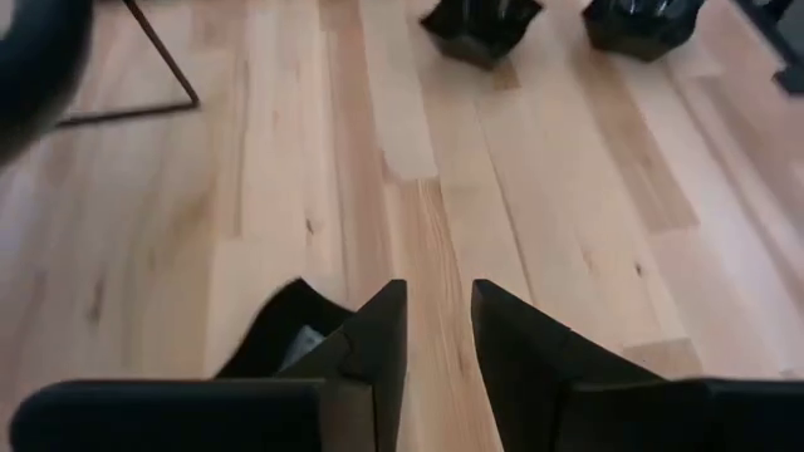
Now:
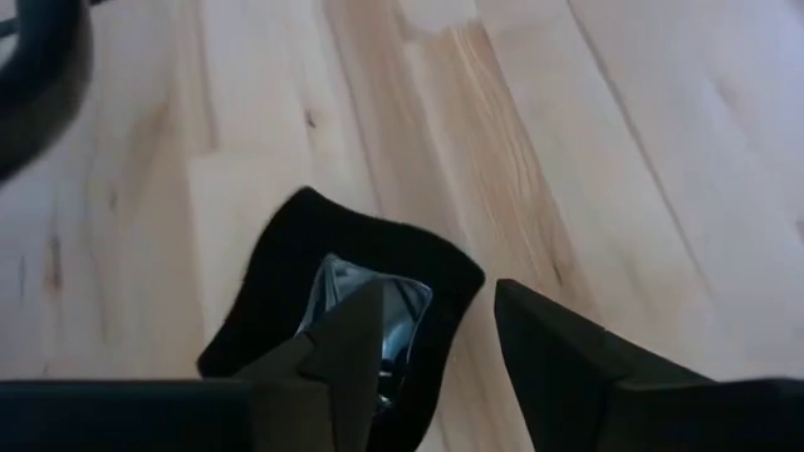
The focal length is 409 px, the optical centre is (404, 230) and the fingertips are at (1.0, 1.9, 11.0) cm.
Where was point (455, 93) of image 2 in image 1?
[413, 226]
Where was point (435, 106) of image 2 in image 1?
[398, 233]
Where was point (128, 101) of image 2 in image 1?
[179, 190]
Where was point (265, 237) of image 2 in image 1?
[264, 312]
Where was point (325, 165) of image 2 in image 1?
[315, 261]
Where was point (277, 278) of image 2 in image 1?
[267, 340]
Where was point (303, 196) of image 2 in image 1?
[296, 285]
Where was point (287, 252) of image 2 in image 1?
[277, 323]
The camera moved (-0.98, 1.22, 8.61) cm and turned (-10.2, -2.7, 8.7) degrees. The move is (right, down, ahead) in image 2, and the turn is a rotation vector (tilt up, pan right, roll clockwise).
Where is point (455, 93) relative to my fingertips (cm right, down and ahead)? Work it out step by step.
Match in image 1: (413, 226)
Lens distortion: small
Corrected for the turn = (413, 226) rotated by (10.2, 2.7, -8.7) degrees = (426, 150)
Parallax in y = 150 - 93 = 57 px
Pixels from centre = 150 - 230 = -80 px
Depth = (focal length * move down - pixels from centre * move ahead) / parallax = (409 * 1.22 - (-80) * 8.61) / 57 = (498.98 - (-688.8)) / 57 = 1187.78 / 57 = 20.8 cm
Right of the camera = (x - centre x) * depth / focal length = (455 - 404) * 20.8 / 409 = 2.6 cm
Down from the camera = (y - centre y) * depth / focal length = (93 - 230) * 20.8 / 409 = -7.0 cm
Offset = (right, down, depth) - fingertips = (2.6, -7.0, 20.8) - (1.0, 1.9, 11.0) = (1.6, -8.9, 9.8) cm
If I closed now, would that point be between the fingertips? no
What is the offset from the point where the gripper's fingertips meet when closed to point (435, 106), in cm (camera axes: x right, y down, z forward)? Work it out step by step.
Match in image 1: (398, 233)
Lens distortion: small
Corrected for the turn = (398, 233) rotated by (10.2, 2.7, -8.7) degrees = (412, 159)
Parallax in y = 159 - 106 = 53 px
Pixels from centre = 159 - 230 = -71 px
Depth = (focal length * move down - pixels from centre * move ahead) / parallax = (409 * 1.22 - (-71) * 8.61) / 53 = (498.98 - (-611.31)) / 53 = 1110.29 / 53 = 20.9 cm
Right of the camera = (x - centre x) * depth / focal length = (435 - 404) * 20.9 / 409 = 1.6 cm
Down from the camera = (y - centre y) * depth / focal length = (106 - 230) * 20.9 / 409 = -6.3 cm
Offset = (right, down, depth) - fingertips = (1.6, -6.3, 20.9) - (1.0, 1.9, 11.0) = (0.6, -8.2, 9.9) cm
If I closed now, would that point be between the fingertips? no
